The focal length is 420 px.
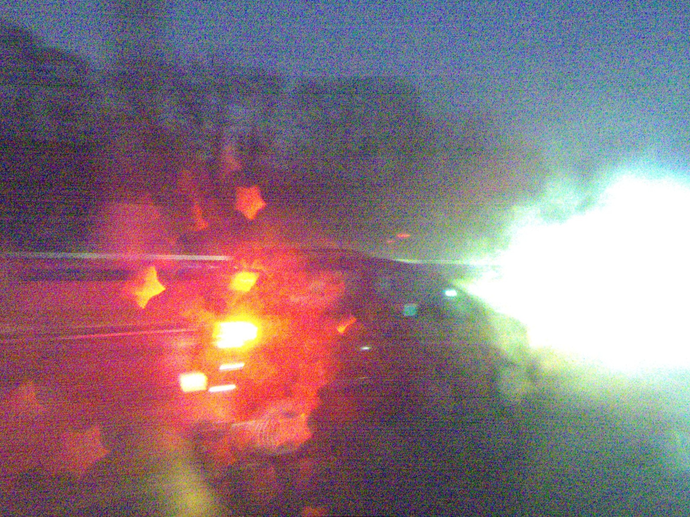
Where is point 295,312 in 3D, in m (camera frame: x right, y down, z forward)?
(-0.36, 0.38, 3.11)

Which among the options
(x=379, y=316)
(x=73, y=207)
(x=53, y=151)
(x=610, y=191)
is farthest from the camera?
(x=610, y=191)

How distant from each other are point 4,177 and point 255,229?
18.8 meters

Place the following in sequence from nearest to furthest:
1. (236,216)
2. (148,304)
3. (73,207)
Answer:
1. (148,304)
2. (73,207)
3. (236,216)

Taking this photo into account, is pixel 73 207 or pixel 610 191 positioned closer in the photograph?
pixel 73 207

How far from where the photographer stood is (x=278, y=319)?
315cm

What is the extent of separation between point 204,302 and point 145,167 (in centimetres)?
763

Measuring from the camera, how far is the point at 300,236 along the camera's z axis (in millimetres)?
42077

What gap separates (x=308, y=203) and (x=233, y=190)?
8.13 m

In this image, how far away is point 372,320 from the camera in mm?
3635

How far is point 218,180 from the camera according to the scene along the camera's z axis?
4308 centimetres

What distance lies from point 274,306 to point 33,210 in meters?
37.4

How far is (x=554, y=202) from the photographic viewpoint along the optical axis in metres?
68.3

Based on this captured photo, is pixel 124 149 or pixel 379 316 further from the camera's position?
pixel 124 149

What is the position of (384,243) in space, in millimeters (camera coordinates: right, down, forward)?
(4346, -1541, 46147)

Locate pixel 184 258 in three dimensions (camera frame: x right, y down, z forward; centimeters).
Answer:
(-110, 0, 296)

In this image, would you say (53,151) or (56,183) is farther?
(53,151)

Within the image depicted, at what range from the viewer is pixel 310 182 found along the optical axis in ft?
190

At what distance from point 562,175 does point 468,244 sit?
26369 mm

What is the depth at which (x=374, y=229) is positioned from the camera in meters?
46.6

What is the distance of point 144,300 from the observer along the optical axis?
297 centimetres

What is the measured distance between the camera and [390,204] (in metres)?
60.6

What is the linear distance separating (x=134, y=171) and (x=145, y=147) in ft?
1.96
